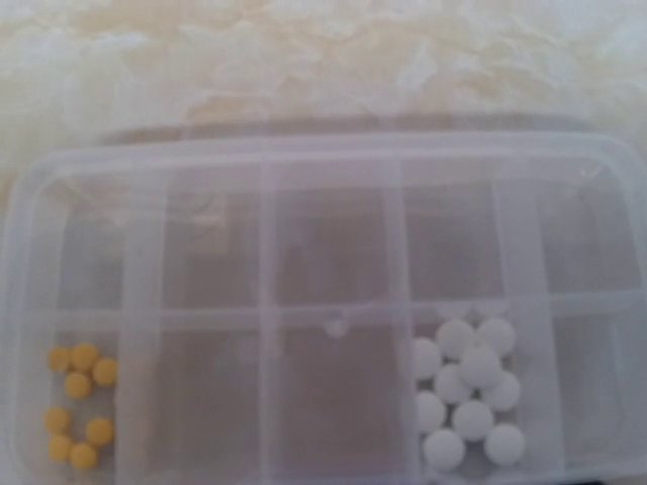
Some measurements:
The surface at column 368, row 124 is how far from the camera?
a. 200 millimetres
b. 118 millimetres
b
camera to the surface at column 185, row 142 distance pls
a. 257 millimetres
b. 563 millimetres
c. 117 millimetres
c
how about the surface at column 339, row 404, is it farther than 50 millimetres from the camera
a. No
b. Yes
b
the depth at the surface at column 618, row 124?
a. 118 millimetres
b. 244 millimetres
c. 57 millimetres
a
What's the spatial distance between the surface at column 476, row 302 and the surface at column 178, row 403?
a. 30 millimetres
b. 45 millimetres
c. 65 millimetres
c
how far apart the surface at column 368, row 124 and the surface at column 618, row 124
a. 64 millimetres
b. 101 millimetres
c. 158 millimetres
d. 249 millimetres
a
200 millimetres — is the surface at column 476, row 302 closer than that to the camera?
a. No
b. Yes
b
